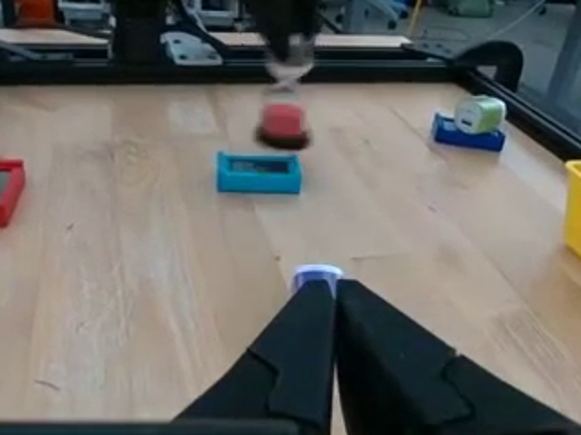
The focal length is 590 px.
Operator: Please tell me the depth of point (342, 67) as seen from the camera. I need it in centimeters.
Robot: Roughly 65.1 centimeters from the viewpoint.
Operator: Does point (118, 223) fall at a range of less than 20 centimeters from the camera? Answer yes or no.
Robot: no
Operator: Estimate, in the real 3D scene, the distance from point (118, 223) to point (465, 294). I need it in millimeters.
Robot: About 226 millimeters.
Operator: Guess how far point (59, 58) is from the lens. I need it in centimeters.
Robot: Somewhere near 56.8 centimeters.
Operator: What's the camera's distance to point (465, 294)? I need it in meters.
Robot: Somewhere near 0.365 meters.
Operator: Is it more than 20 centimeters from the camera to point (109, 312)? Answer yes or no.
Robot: yes
